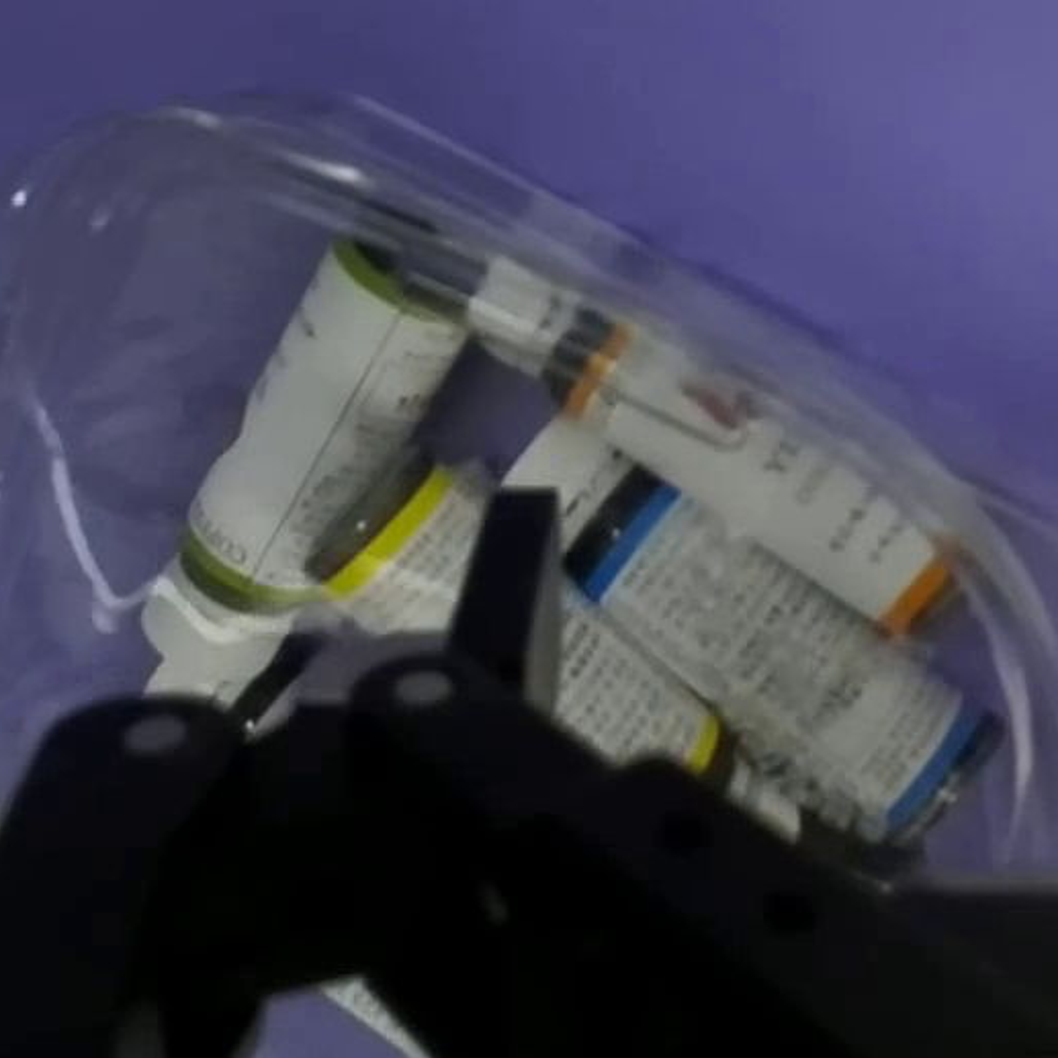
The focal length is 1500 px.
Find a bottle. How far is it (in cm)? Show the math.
Position in the image: (868, 733)
Opposite edges: (515, 466), (951, 802)
Span in the image = √((951 - 515)² + (802 - 466)²) = 550 px
True span ≈ 7.9 cm
Depth = focal length · true span / span in the image = 1500 · 7.9 / 550 = 21.5 cm
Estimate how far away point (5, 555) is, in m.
0.221
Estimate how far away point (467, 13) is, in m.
0.222
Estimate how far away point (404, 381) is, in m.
0.222
